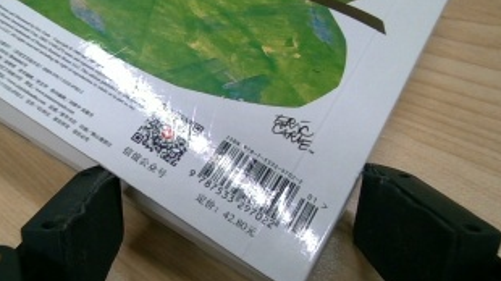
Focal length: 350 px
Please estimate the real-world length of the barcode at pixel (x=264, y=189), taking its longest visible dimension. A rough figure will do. About 3 centimeters
